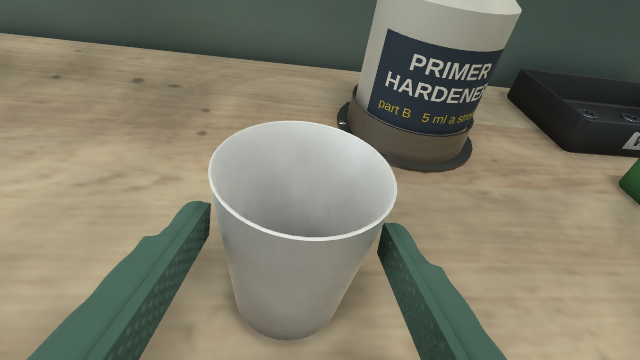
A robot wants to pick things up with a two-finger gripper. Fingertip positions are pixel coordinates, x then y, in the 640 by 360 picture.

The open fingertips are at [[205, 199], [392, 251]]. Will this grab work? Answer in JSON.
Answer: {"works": true}

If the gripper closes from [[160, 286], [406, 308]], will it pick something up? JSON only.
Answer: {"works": false, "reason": "slips"}

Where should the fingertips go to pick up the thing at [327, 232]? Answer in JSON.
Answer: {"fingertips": [[197, 206], [395, 235]]}

